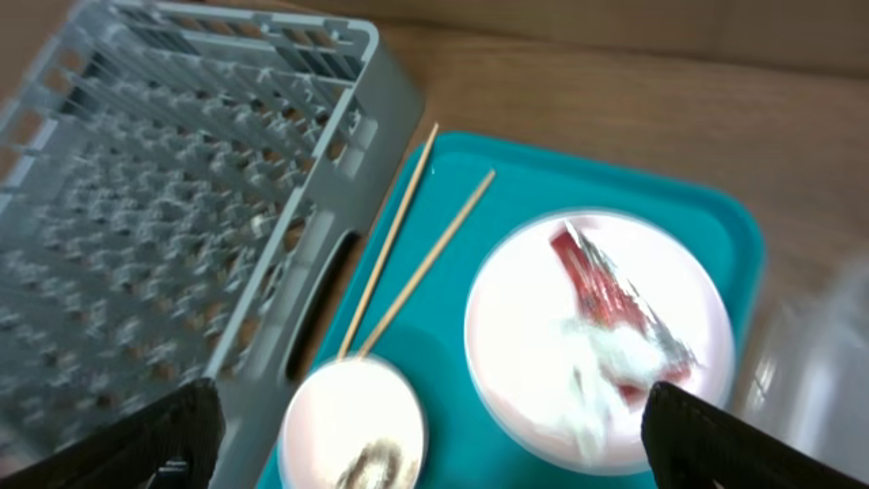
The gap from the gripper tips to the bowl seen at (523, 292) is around 11 inches.
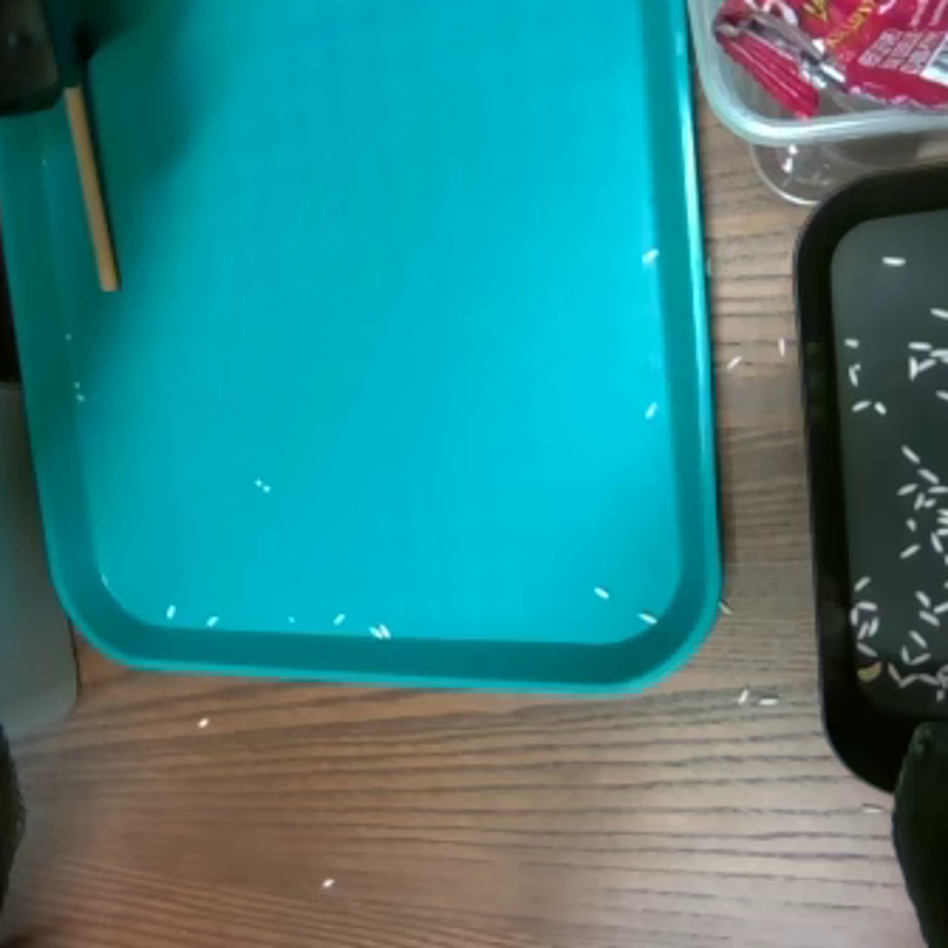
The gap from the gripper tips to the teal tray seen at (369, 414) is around 11 inches.
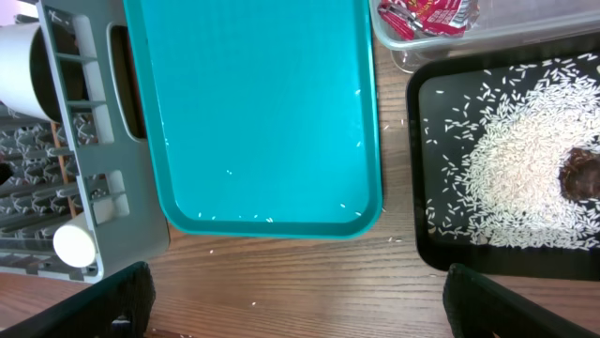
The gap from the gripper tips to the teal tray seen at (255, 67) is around 12 inches.
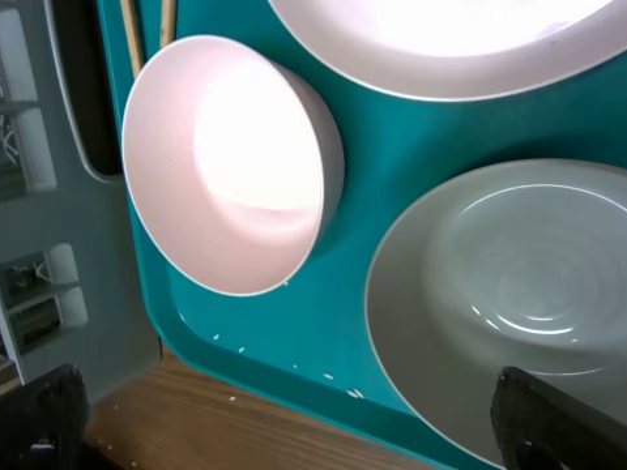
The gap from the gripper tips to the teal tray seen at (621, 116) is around 6 inches.
